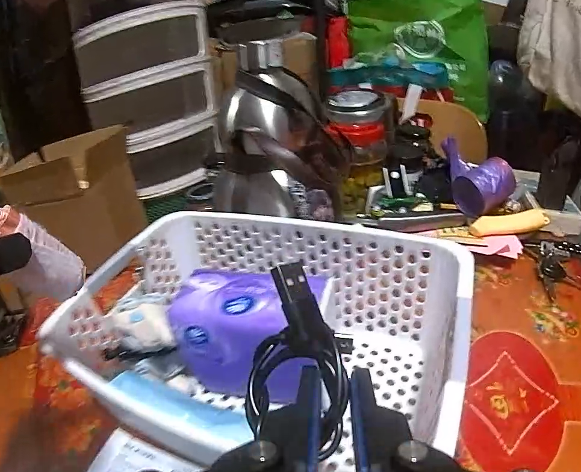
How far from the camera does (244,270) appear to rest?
1.243ft

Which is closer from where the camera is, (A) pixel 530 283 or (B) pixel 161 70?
(A) pixel 530 283

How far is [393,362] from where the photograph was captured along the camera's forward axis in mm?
310

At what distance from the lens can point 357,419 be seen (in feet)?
0.29

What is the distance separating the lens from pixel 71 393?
331mm

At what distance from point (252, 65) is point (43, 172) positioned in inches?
12.47

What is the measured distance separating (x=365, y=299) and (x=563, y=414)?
21.9cm

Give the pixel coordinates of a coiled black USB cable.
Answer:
(295, 374)

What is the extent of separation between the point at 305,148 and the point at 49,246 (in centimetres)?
25.2

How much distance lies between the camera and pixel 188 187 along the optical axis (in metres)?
0.61

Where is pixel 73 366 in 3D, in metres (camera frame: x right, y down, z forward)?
(-0.148, 0.081, 0.206)

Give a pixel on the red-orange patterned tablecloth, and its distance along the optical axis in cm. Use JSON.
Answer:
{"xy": [518, 398], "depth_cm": 26.0}

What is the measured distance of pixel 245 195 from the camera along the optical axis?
0.40 metres

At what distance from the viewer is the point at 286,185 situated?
15.39 inches

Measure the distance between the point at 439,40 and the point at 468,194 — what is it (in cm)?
54.0

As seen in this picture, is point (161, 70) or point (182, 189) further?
point (182, 189)

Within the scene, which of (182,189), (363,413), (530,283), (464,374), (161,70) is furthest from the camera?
(182,189)

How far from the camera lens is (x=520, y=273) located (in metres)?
0.40

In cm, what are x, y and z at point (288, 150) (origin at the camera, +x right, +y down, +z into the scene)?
(-0.3, -8.3, 35.4)
